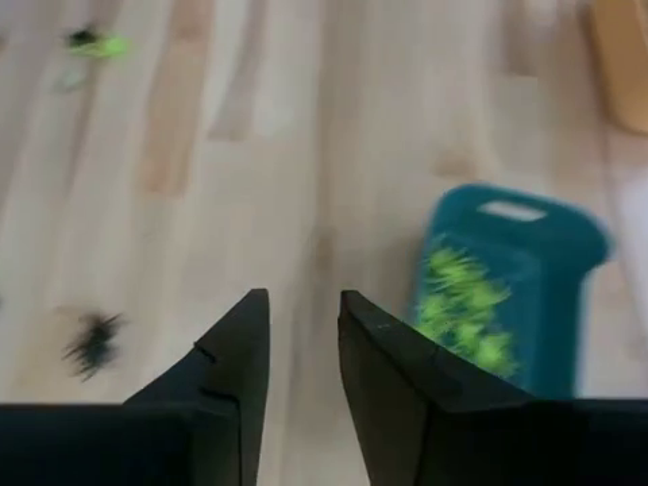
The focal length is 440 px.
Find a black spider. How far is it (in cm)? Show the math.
Position in the image: (91, 350)
Opposite edges: (85, 380), (98, 314)
Apparent size = sqrt((98 - 85)^2 + (380 - 314)^2) = 67 px
Physical size: about 4.3 cm
Depth = focal length * physical size / apparent size = 440 * 4.3 / 67 = 28.2 cm
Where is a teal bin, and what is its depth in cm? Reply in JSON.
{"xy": [525, 242], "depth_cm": 28.7}
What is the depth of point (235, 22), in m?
0.37
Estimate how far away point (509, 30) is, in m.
0.36
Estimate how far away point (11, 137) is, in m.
0.34
